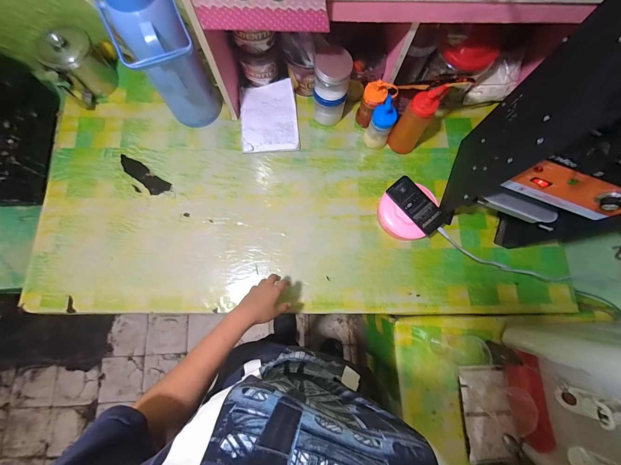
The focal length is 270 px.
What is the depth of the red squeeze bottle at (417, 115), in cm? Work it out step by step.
Edge pixels: (444, 85), (399, 154)
True size ≈ 21.1 cm
Size in pixels = √((444 - 399)² + (154 - 85)²) = 82 px
Depth = focal length · true size / size in pixels = 270 · 21.1 / 82 = 69.5 cm
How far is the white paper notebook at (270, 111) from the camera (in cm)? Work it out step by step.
Edge pixels: (273, 82), (273, 152)
True size ≈ 20.0 cm
Size in pixels = 152 - 82 = 70 px
Depth = focal length · true size / size in pixels = 270 · 20.0 / 70 = 77.1 cm
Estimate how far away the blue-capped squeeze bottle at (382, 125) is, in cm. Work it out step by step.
Edge pixels: (391, 95), (368, 147)
True size ≈ 15.4 cm
Size in pixels = √((391 - 368)² + (147 - 95)²) = 57 px
Depth = focal length · true size / size in pixels = 270 · 15.4 / 57 = 72.9 cm
